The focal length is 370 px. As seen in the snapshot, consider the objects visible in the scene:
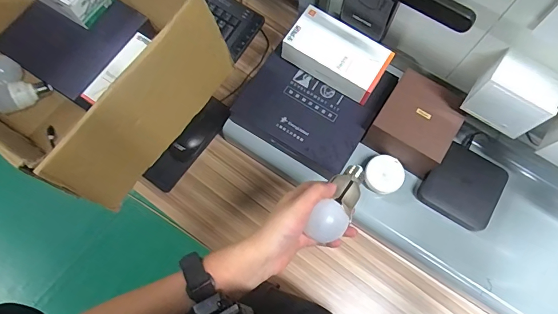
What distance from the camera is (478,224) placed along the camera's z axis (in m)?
0.579

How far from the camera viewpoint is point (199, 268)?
15.09 inches

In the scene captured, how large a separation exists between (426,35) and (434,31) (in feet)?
0.042

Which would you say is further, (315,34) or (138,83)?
(315,34)

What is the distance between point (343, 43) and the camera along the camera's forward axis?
0.577 meters

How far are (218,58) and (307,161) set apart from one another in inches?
8.35

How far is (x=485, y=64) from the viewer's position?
525 millimetres

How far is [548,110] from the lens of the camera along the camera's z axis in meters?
0.448

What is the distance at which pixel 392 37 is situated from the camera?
1.933 feet

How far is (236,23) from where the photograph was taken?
29.54 inches

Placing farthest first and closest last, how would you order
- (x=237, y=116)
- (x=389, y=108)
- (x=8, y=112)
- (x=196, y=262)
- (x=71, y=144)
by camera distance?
(x=8, y=112)
(x=237, y=116)
(x=389, y=108)
(x=71, y=144)
(x=196, y=262)

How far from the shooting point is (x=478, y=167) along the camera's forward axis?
59.9cm

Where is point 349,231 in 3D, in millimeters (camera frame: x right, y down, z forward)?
(85, 89, 442)

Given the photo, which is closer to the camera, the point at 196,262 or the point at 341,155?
the point at 196,262

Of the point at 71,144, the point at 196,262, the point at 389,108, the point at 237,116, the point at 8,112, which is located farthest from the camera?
the point at 8,112

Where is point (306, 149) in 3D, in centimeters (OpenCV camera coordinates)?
(4.3, -1.1, 58.0)

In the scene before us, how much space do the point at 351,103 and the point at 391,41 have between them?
11.5 cm

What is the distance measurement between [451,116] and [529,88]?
110 millimetres

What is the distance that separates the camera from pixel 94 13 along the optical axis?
0.697m

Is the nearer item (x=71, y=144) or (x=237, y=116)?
(x=71, y=144)

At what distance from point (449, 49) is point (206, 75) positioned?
369mm

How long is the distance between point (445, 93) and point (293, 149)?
0.246 metres

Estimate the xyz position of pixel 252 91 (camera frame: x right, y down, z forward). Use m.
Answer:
(-0.043, -0.108, 0.616)
